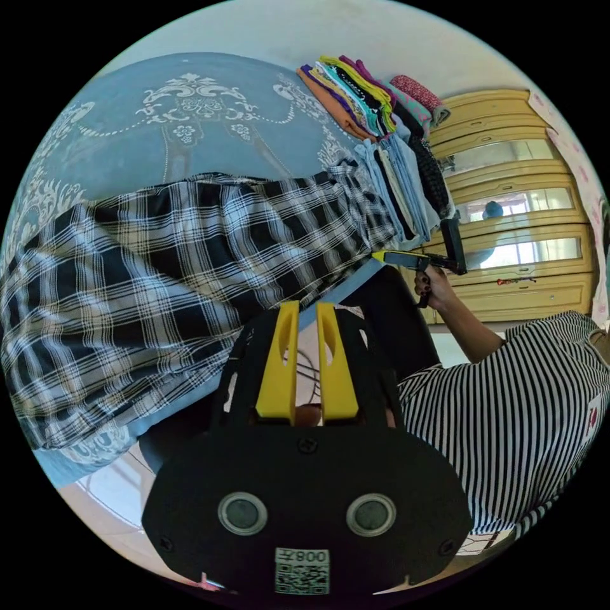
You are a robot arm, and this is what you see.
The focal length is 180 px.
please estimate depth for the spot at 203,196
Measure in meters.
0.212 meters.
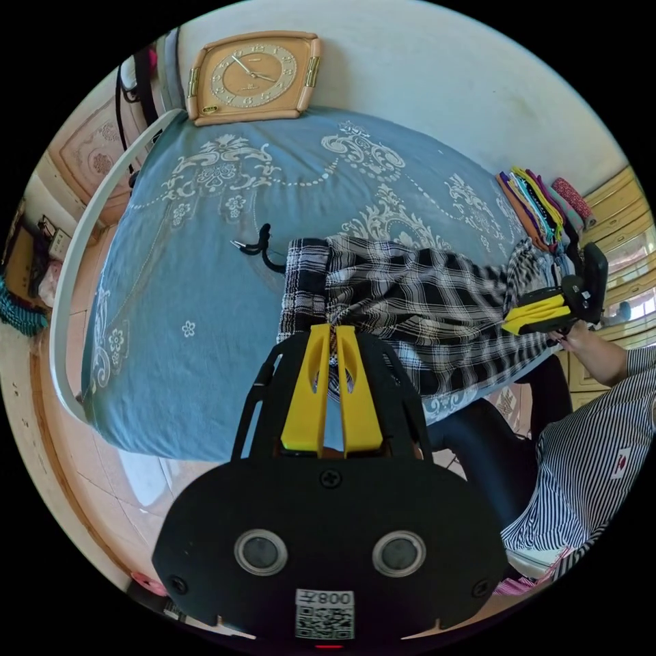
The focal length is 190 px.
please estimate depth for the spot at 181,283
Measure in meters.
0.278 meters.
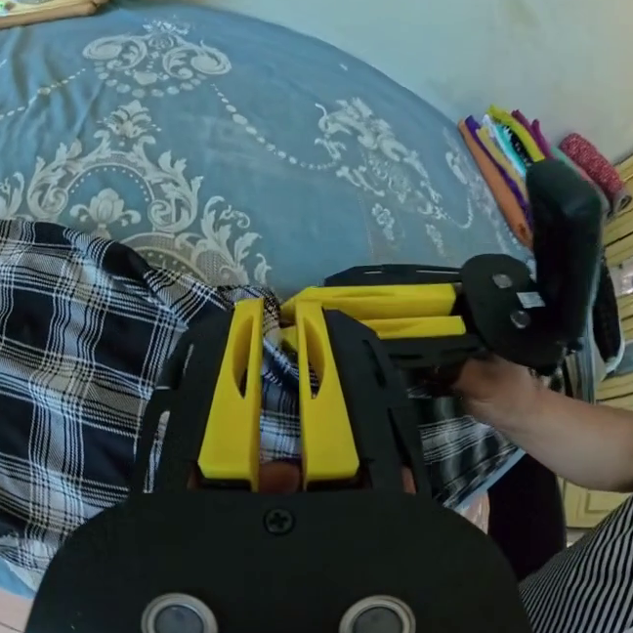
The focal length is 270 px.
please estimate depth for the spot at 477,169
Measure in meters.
0.801 meters.
